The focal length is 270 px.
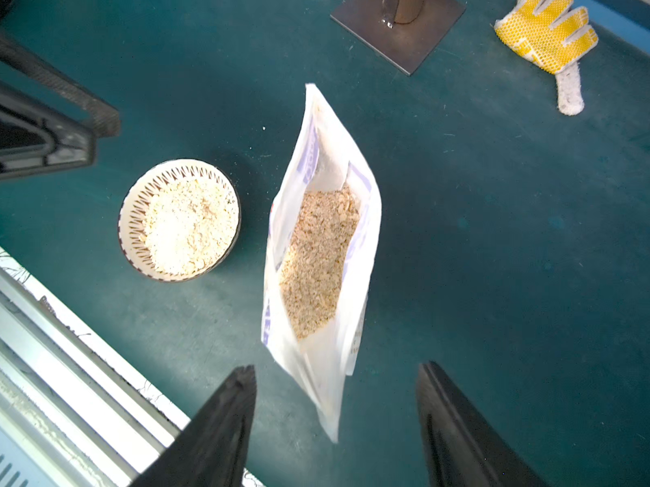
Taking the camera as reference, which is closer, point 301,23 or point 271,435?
point 271,435

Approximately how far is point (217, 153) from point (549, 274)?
42.8 centimetres

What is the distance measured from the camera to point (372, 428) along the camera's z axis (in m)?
0.291

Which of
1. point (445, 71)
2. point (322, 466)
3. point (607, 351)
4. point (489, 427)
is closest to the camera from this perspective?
point (489, 427)

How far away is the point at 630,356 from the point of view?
1.029ft

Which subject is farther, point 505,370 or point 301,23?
point 301,23

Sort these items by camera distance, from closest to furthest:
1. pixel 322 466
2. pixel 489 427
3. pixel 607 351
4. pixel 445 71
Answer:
1. pixel 489 427
2. pixel 322 466
3. pixel 607 351
4. pixel 445 71

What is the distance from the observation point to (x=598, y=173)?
35.5cm

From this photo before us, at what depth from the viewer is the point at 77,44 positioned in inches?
14.25

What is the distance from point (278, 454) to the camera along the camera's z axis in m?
0.284

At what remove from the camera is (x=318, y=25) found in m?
0.381

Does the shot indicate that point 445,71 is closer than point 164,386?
No

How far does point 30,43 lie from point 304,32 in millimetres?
370

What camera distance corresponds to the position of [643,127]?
37.1 centimetres

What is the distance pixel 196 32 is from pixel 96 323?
0.369 meters

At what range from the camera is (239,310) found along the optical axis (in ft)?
1.007

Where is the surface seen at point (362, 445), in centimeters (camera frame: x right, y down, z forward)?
(3.9, 19.3, 28.8)

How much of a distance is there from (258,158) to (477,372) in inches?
13.56

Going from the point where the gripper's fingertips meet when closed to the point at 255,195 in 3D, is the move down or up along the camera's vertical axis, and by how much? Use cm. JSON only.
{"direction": "up", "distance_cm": 10.2}

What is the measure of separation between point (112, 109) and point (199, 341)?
23.3cm

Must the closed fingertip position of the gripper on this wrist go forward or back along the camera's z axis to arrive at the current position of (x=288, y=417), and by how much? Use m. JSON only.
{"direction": "forward", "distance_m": 0.193}

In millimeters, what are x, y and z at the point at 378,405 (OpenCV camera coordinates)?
(57, 159, 295)

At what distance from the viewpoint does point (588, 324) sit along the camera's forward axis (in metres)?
0.318

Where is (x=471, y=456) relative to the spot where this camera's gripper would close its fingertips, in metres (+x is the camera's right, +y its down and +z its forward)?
(0.031, -0.002, -0.034)

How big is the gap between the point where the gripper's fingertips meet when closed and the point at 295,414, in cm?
22.9

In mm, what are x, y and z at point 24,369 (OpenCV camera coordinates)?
(-310, 121, 290)

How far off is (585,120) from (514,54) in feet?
0.429
